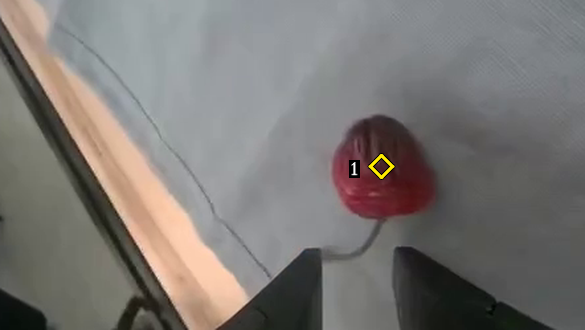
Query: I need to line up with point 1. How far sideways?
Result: right by 0.4 cm
